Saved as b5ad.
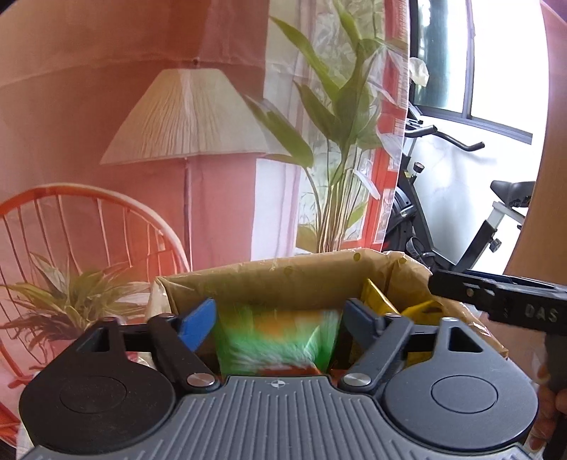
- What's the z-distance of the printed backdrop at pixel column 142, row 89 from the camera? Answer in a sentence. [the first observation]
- It's 9.8 inches away.
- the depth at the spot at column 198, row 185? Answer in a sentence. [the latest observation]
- I'd estimate 13.7 inches.
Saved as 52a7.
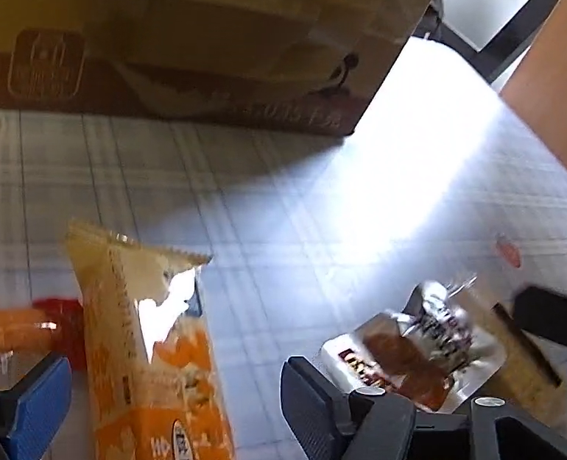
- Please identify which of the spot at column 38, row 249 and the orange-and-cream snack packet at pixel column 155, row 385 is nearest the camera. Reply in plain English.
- Should be the orange-and-cream snack packet at pixel column 155, row 385.
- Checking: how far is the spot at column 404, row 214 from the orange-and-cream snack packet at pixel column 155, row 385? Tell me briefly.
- ~9.3 inches
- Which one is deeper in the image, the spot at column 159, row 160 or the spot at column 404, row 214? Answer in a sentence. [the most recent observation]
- That would be the spot at column 404, row 214.
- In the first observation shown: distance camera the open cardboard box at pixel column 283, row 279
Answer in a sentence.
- Its depth is about 11.0 inches.
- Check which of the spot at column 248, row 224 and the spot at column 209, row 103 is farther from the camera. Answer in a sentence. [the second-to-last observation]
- The spot at column 248, row 224 is deeper.
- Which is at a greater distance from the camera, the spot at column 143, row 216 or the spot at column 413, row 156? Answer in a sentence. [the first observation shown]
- The spot at column 413, row 156 is more distant.
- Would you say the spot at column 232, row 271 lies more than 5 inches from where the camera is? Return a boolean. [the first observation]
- true
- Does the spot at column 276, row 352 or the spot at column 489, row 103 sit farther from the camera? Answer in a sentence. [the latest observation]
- The spot at column 489, row 103, it's more distant.
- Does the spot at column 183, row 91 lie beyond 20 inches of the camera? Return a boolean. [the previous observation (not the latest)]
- false
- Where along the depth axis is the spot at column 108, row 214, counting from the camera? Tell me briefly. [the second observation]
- Somewhere near 9.6 inches.
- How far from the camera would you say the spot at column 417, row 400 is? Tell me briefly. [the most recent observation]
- Around 9.2 inches.
